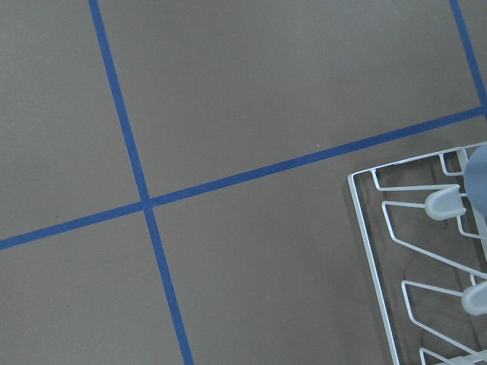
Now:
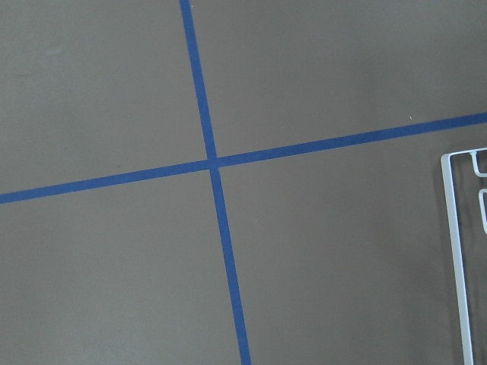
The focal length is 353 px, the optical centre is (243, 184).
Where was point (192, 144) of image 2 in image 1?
[125, 189]
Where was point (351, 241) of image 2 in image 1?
[279, 260]
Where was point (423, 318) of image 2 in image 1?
[351, 322]
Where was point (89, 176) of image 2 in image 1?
[29, 228]
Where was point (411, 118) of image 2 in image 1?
[318, 146]
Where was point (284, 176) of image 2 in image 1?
[213, 209]
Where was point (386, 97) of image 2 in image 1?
[294, 130]
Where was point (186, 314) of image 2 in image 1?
[135, 349]
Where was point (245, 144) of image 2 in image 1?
[174, 183]
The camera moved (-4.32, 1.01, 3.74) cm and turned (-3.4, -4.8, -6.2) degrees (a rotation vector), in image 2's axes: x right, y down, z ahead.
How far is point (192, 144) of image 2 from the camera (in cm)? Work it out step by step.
In image 1: (125, 189)
Lens distortion: small
With the camera's turn undone = (125, 189) rotated by (3.4, 4.8, 6.2) degrees = (158, 157)
Disparity in x = 158 - 192 = -34 px
Pixels from centre = 158 - 243 = -85 px
Depth = (focal length * move right - pixels from centre * move ahead) / disparity = (353 * (-4.32) - (-85) * 3.74) / (-34) = (-1524.96 - (-317.9)) / (-34) = -1207.06 / (-34) = 35.5 cm
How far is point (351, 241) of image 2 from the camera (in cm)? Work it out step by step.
In image 1: (279, 260)
Lens distortion: small
With the camera's turn undone = (279, 260) rotated by (3.4, 4.8, 6.2) degrees = (301, 244)
Disparity in x = 301 - 351 = -50 px
Pixels from centre = 301 - 243 = 58 px
Depth = (focal length * move right - pixels from centre * move ahead) / disparity = (353 * (-4.32) - 58 * 3.74) / (-50) = (-1524.96 - 216.92) / (-50) = -1741.88 / (-50) = 34.8 cm
